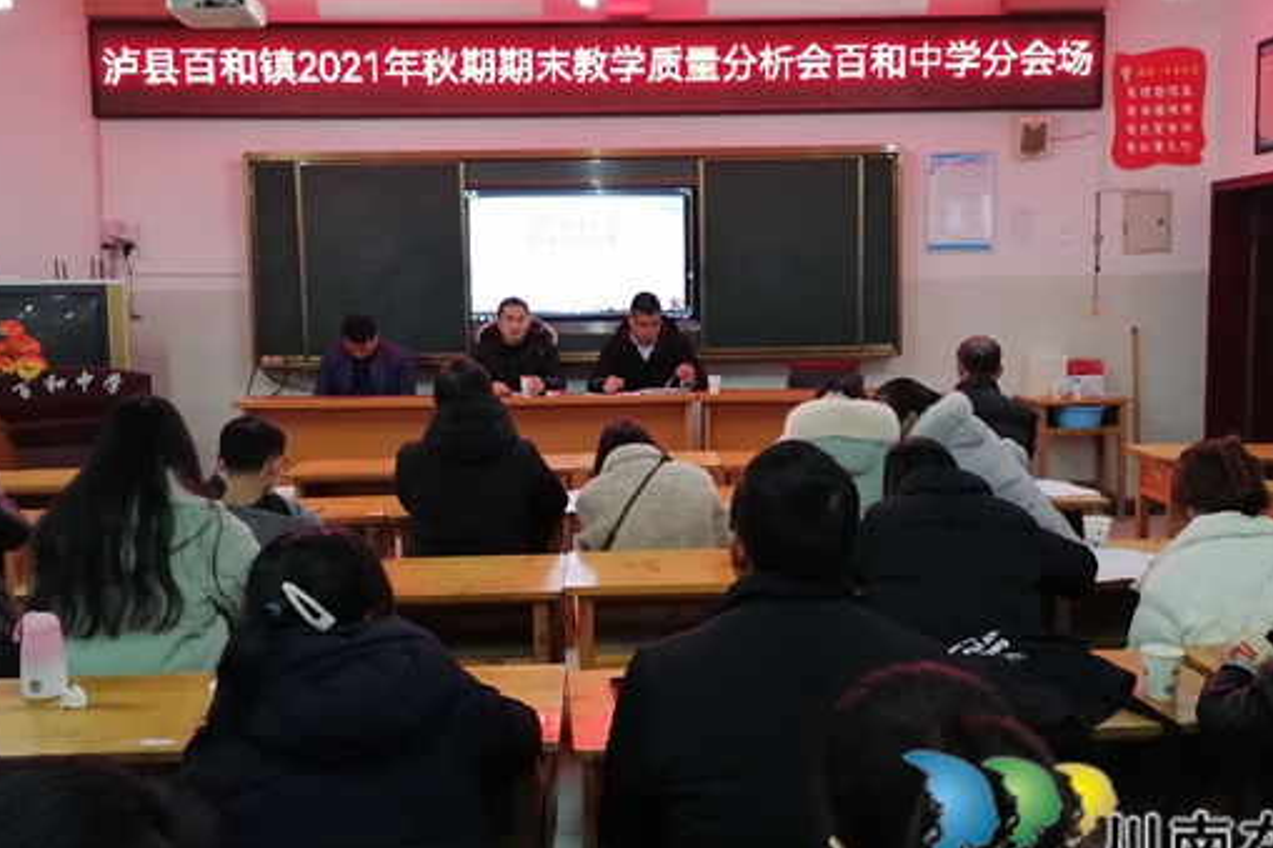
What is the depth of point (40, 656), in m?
2.019
